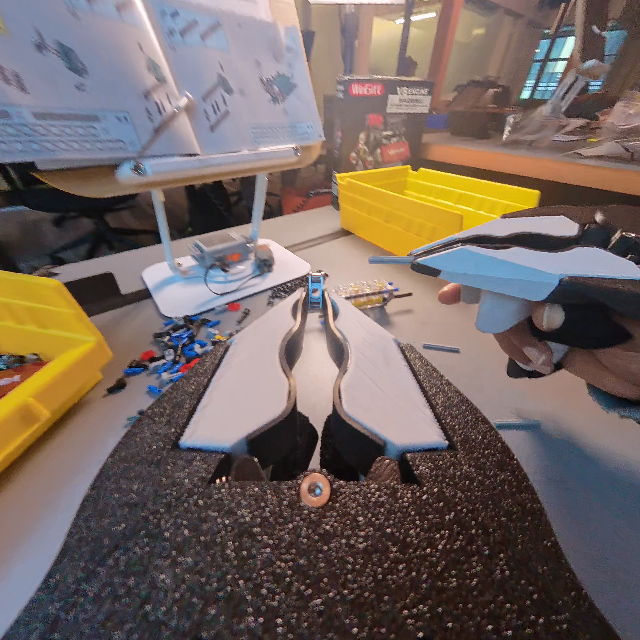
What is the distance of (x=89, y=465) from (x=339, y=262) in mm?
393

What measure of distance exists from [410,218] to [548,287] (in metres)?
0.32

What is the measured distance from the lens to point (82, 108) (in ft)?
0.68

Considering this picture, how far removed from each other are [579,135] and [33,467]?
0.97 metres

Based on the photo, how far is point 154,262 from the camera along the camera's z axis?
17.69 inches

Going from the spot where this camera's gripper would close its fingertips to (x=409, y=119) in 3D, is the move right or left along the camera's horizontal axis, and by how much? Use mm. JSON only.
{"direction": "right", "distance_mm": 194}

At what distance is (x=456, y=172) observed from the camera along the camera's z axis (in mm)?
638

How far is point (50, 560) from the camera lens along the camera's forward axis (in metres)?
0.16

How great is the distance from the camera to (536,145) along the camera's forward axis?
2.075 ft

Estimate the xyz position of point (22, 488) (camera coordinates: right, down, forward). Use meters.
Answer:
(-0.208, 0.118, 0.188)

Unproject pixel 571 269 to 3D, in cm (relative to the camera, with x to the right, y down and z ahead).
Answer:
(12.0, -2.4, 12.8)

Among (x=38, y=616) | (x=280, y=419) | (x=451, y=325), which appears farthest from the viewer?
(x=451, y=325)

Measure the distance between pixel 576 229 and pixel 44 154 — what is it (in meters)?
0.36

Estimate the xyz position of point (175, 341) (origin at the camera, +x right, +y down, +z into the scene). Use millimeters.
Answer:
(-162, 24, 300)

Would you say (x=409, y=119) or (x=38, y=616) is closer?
(x=38, y=616)

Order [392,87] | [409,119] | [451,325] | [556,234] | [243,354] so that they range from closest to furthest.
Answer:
1. [243,354]
2. [556,234]
3. [451,325]
4. [392,87]
5. [409,119]

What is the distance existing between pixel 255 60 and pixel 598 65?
3.253 feet

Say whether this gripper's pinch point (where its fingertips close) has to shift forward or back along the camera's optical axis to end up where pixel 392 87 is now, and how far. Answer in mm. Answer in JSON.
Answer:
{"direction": "forward", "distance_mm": 385}

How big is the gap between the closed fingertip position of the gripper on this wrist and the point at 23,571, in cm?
23.4

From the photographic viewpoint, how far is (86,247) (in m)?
1.94

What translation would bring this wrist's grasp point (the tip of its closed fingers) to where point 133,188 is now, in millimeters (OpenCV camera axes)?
(-181, -113, 108)

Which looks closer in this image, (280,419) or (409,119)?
(280,419)

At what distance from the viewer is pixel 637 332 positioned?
141 millimetres

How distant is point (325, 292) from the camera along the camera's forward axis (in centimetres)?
13.2

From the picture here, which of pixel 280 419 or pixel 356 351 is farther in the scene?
pixel 356 351

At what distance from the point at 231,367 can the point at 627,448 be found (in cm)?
32.0

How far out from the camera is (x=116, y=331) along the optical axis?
317 mm
